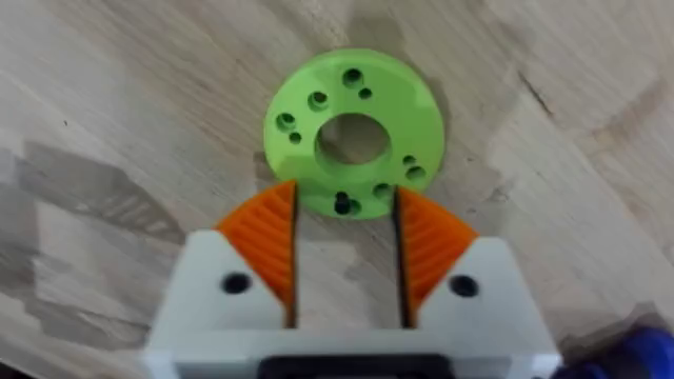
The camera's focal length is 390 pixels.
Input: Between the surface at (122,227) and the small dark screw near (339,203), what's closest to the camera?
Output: The closer one is the small dark screw near (339,203).
